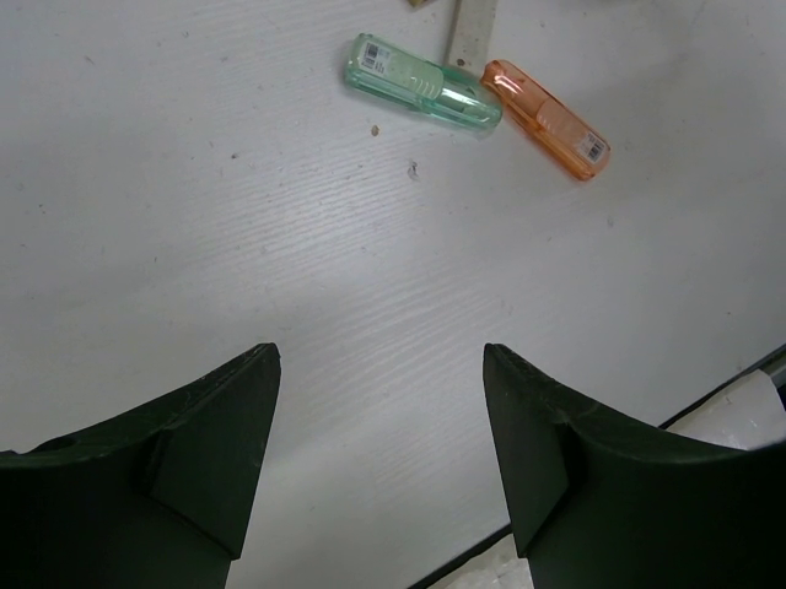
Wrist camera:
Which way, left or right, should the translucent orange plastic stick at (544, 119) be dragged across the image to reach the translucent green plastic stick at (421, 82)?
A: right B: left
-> B: left
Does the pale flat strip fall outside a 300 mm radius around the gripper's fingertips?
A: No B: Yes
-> A: No
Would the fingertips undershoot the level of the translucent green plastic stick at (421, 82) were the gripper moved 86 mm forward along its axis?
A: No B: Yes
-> B: Yes
